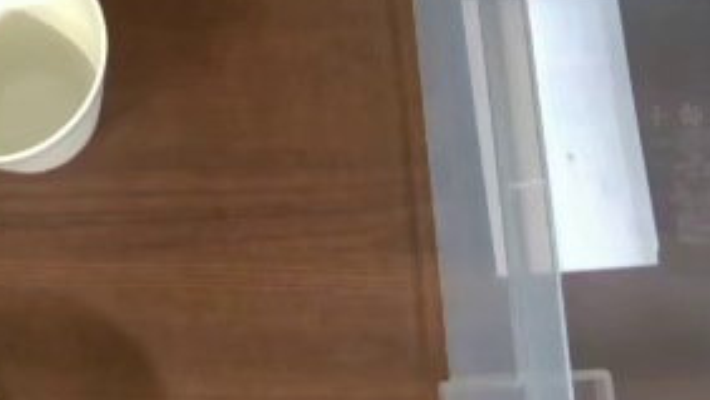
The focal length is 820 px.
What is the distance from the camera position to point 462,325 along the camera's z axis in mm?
350

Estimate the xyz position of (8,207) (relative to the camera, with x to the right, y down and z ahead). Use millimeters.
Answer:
(-146, 3, 326)

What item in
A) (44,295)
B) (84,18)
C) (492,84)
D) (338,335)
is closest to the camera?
(492,84)

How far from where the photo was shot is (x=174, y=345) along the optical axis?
333mm

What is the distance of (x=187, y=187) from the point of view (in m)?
0.344

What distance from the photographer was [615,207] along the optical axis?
0.381 m

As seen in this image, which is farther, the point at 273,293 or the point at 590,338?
the point at 590,338

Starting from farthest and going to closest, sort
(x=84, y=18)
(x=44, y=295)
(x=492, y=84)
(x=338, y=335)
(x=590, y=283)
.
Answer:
(x=590, y=283) → (x=338, y=335) → (x=44, y=295) → (x=84, y=18) → (x=492, y=84)

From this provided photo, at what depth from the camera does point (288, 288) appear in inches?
13.67

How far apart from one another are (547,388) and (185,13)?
223mm

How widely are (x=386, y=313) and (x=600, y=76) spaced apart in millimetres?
145

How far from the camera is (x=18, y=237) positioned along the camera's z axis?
0.326 m

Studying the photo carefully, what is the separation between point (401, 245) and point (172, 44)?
133 mm

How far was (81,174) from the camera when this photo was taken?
0.335m

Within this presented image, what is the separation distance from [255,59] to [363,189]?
7.5 cm

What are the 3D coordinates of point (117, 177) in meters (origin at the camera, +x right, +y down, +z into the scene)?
(-0.102, -0.010, 0.338)

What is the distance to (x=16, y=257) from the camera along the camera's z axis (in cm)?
32.4

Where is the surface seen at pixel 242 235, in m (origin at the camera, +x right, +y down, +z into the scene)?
(-0.048, 0.015, 0.346)

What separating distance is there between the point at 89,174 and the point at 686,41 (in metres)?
0.276

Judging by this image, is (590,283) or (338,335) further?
(590,283)

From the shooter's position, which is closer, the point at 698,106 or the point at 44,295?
the point at 44,295

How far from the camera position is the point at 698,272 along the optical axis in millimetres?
386

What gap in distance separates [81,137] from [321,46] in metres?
0.119
